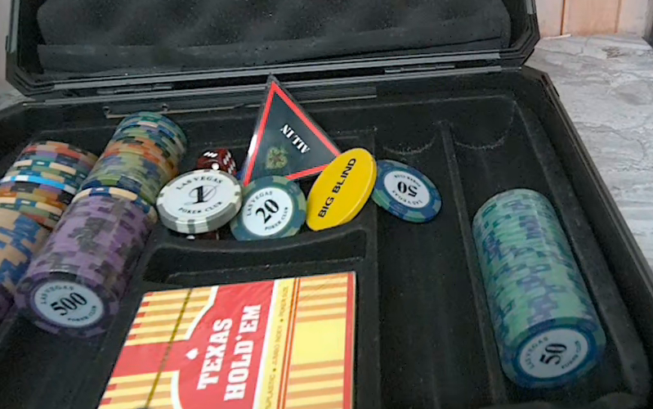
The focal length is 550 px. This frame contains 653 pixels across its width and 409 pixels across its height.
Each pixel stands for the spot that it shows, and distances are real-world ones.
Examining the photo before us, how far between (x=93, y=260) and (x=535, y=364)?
0.628ft

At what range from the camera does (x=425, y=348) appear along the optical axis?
22.8 cm

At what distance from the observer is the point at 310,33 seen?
0.362 m

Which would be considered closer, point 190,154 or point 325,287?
point 325,287

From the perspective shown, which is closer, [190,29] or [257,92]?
[257,92]

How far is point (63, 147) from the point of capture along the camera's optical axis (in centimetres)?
34.4

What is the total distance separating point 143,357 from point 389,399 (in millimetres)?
100

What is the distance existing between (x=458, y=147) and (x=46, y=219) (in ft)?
0.699

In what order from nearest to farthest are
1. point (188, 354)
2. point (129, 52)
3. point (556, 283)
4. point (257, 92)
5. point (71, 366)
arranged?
1. point (556, 283)
2. point (188, 354)
3. point (71, 366)
4. point (257, 92)
5. point (129, 52)

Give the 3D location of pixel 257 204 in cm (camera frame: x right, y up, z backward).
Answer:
(-3.4, 0.2, -31.2)

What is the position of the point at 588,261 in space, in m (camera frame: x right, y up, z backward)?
(0.113, -0.023, -0.223)

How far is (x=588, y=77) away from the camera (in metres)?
0.401

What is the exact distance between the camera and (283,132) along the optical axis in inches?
12.74

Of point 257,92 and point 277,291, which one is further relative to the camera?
point 257,92

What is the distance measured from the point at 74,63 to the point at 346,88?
176 millimetres

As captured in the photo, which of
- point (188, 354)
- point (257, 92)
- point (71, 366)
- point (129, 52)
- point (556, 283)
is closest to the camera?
point (556, 283)

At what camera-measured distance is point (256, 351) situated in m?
0.238

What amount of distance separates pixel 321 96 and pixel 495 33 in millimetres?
118

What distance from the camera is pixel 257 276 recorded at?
0.287 metres

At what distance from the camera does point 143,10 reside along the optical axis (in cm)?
38.6

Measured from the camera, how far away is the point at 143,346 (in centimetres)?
25.0

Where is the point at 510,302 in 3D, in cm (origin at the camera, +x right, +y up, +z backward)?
(7.4, -3.6, -21.5)

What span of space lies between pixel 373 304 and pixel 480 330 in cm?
4.7
